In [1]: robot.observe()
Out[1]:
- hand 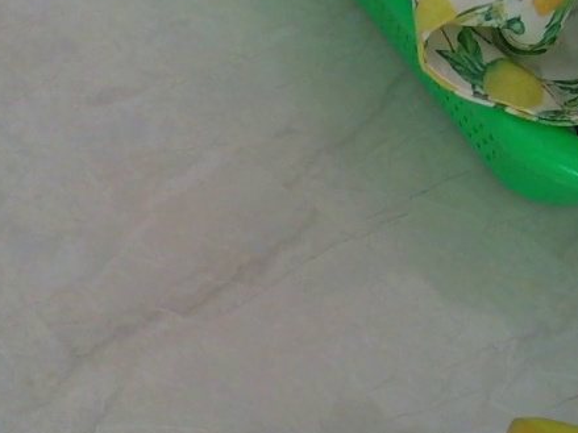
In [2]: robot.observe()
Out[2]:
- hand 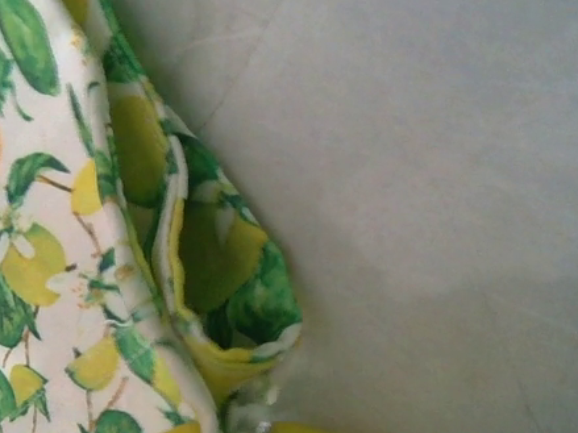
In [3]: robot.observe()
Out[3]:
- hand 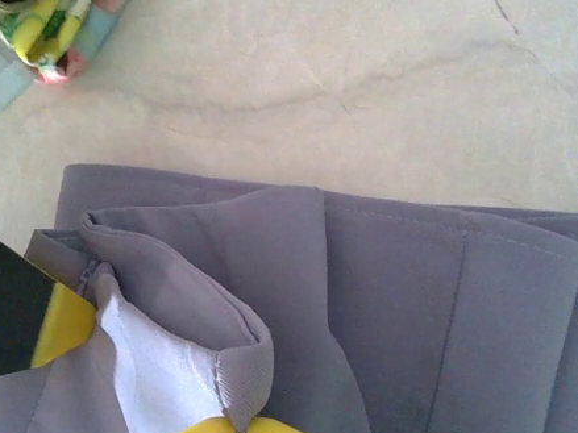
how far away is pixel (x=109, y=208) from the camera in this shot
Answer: ~9.6 inches.
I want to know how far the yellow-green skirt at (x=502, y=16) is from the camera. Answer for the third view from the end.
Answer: ~6.5 inches.
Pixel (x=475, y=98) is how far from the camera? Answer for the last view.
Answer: ~8.3 inches.
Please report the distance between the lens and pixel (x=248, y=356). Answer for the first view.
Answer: ~10.1 inches.
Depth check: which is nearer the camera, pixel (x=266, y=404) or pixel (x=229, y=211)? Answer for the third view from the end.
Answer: Pixel (x=266, y=404).
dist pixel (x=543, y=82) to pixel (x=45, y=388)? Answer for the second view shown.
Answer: ~4.3 inches.
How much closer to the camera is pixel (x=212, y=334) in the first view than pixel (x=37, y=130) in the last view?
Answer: 2.2 inches.
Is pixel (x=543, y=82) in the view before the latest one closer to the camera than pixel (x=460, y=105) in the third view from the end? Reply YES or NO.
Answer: YES.
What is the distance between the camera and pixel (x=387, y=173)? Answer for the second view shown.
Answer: ~3.1 inches.
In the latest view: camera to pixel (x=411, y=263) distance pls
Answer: ~7.7 inches.
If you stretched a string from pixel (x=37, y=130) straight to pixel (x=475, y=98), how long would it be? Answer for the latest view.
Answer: ~10.0 inches.
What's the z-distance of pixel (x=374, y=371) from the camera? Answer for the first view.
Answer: ~9.8 inches.
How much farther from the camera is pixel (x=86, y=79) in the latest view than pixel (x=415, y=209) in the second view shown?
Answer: 9.1 inches.
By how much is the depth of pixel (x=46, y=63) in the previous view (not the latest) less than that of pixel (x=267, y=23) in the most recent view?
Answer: 6.8 inches.
